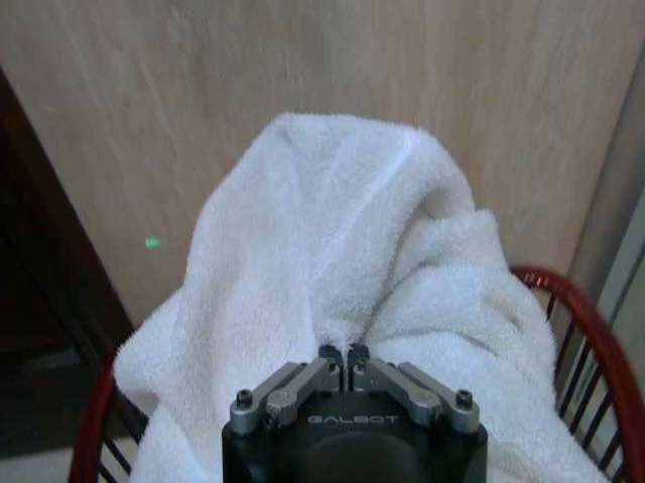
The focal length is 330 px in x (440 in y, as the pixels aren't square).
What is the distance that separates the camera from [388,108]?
352 mm

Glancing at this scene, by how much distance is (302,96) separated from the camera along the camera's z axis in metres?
0.34

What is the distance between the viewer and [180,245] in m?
0.41
